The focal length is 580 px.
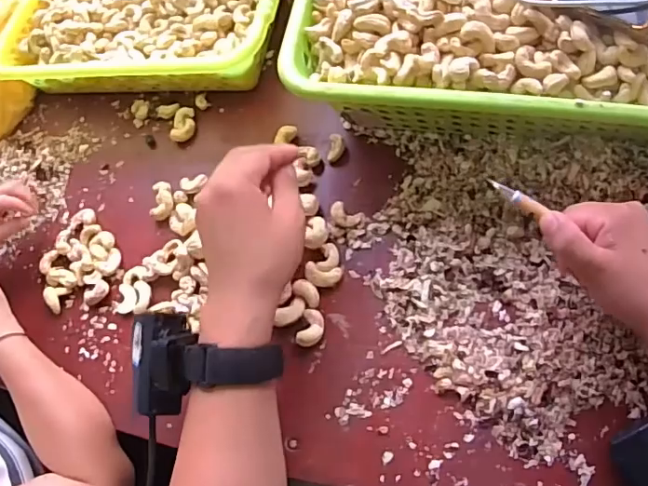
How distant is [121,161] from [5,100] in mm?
194

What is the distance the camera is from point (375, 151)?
1.561ft

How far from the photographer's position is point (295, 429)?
1.308 feet

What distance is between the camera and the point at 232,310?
338mm

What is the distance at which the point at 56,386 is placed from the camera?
40.6cm

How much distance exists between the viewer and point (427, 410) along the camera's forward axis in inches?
15.13

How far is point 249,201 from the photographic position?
34.2 centimetres

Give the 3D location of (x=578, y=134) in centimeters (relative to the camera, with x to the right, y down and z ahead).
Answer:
(19.4, -7.6, 39.5)

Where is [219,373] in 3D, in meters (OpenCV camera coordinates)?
(-0.061, 0.079, 0.333)

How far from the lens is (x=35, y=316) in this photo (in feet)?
1.554

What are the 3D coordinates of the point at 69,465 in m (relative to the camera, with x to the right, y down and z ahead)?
(-0.185, 0.173, 0.381)

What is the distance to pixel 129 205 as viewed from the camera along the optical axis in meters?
0.505

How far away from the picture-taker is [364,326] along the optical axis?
16.47 inches
